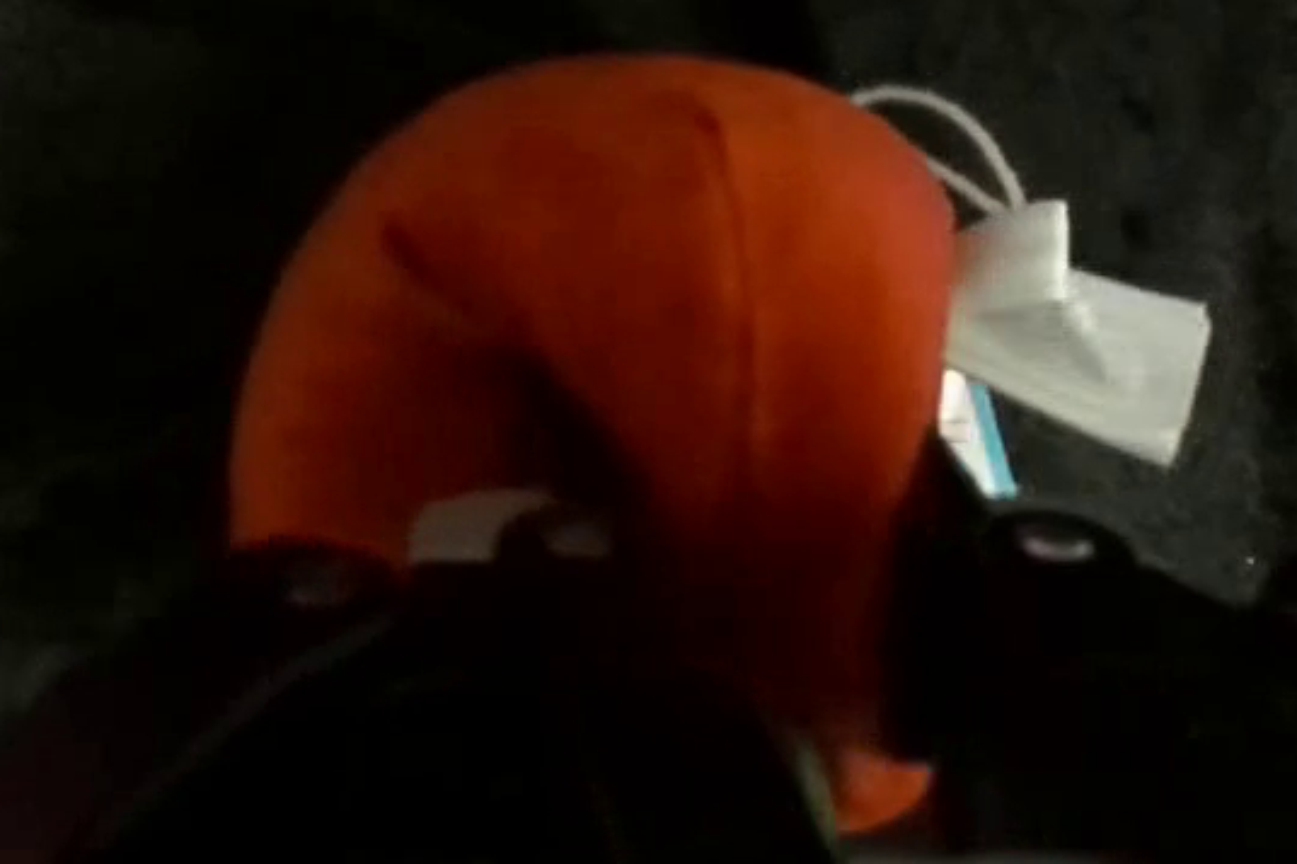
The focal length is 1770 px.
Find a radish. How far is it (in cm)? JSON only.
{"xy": [640, 281], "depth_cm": 14.3}
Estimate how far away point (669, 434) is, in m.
0.139
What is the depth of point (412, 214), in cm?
15.7
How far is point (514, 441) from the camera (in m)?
0.149
